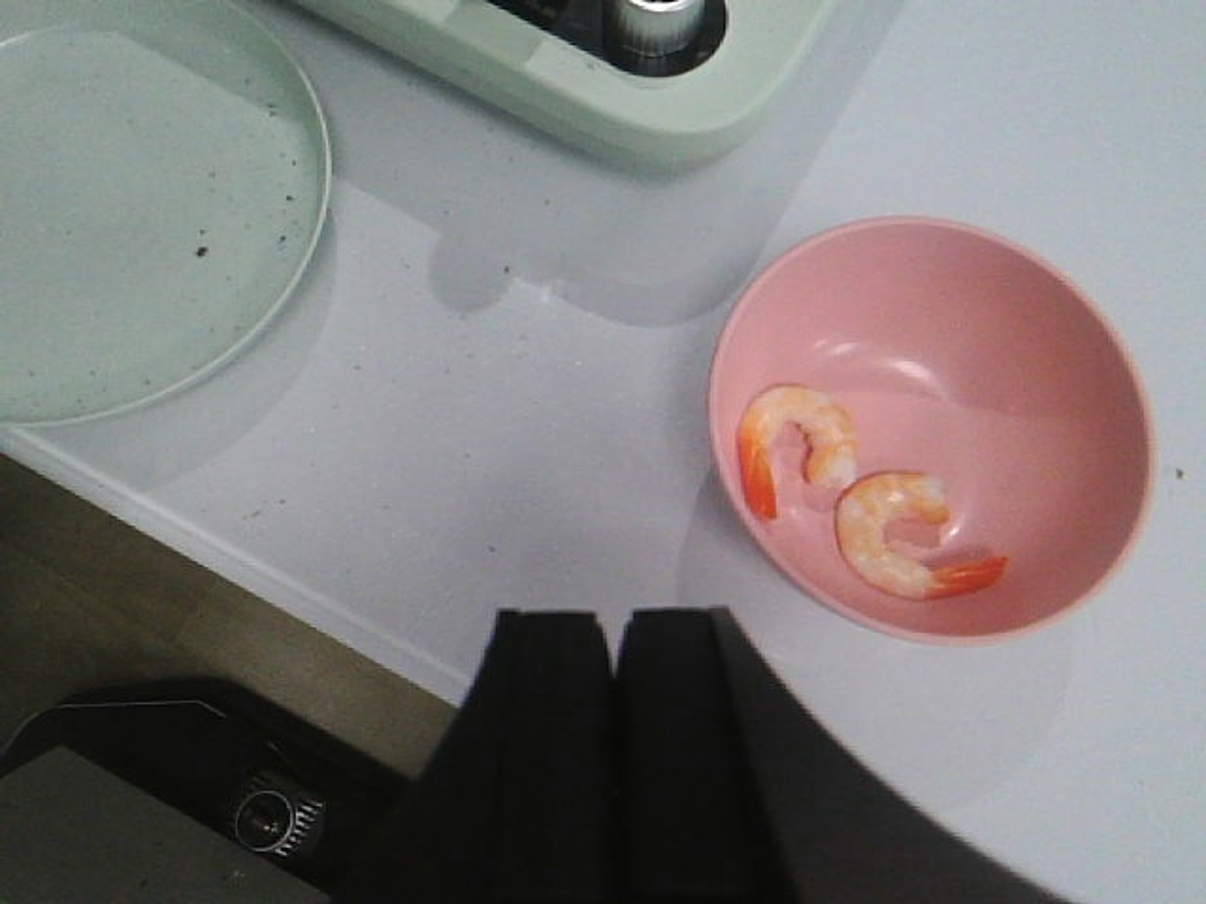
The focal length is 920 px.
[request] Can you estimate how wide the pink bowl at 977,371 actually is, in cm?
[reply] 13.1 cm.
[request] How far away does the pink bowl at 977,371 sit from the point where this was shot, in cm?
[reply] 32.2 cm.
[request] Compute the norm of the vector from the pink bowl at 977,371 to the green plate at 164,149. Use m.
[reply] 0.308 m.
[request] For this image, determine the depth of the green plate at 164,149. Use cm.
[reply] 35.0 cm.
